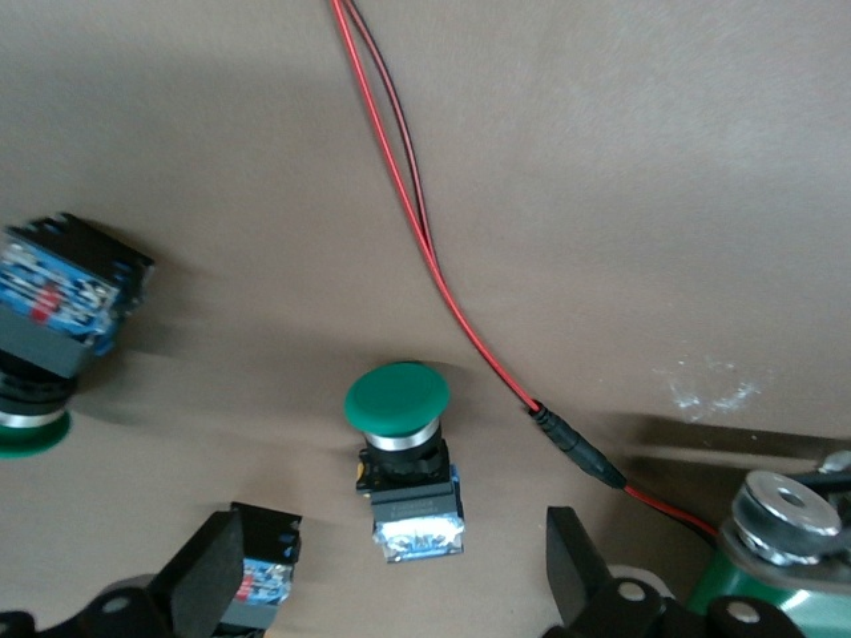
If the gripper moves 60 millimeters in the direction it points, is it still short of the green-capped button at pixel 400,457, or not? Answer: nope
